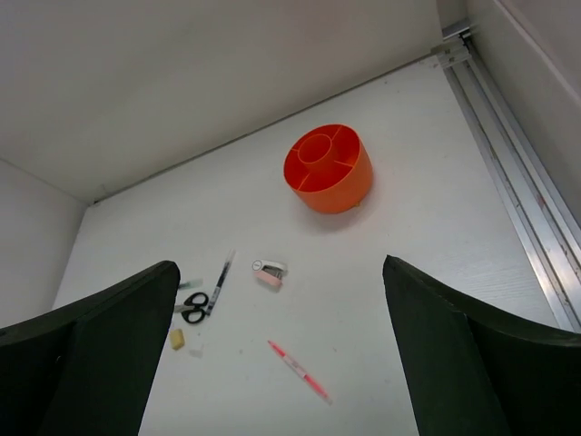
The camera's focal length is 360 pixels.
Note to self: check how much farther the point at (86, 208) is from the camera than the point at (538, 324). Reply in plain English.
Relative to the camera, the point at (86, 208) is deeper than the point at (538, 324) by 111.1 cm.
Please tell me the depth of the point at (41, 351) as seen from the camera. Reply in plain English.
The depth of the point at (41, 351) is 7.0 cm.
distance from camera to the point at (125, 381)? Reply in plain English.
The distance from the camera to the point at (125, 381) is 10.3 cm.
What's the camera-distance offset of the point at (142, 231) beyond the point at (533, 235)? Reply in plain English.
The point at (142, 231) is farther from the camera than the point at (533, 235) by 43.6 cm.
